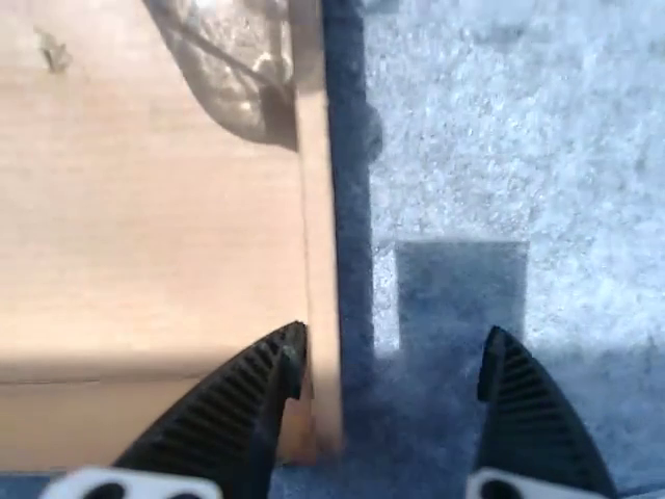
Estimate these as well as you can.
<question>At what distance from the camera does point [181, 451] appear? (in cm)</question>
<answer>8.2</answer>
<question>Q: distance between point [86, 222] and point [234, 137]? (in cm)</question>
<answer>5.1</answer>
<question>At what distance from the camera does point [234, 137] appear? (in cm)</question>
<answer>12.7</answer>
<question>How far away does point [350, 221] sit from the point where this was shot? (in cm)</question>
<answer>13.3</answer>
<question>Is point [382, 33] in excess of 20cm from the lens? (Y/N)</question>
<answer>N</answer>
